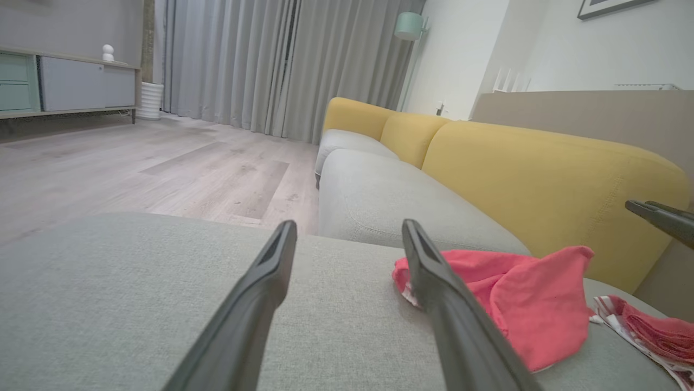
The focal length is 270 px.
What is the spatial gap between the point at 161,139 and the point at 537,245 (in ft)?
8.342

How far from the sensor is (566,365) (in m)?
0.268

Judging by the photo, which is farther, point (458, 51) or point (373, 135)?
point (373, 135)

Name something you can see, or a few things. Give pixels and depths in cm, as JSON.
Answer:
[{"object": "garment", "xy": [520, 294], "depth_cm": 32.0}]

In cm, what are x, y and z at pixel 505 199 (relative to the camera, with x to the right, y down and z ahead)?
(56.3, -2.8, 93.8)

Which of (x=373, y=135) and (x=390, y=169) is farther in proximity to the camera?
(x=373, y=135)

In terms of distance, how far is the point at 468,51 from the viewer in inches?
78.34

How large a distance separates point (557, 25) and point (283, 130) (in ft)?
9.600

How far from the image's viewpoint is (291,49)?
3219 millimetres

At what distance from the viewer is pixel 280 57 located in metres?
3.224

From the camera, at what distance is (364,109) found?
2.717 meters

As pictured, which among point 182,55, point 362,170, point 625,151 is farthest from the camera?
point 182,55

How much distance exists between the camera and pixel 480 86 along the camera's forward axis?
1.768m

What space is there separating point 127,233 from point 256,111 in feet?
11.252

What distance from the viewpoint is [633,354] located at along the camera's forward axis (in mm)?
310

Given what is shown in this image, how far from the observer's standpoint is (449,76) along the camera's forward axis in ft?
7.302

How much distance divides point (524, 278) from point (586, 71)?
5.064 ft

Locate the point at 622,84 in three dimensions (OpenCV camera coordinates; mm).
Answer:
(1194, -535, 1083)
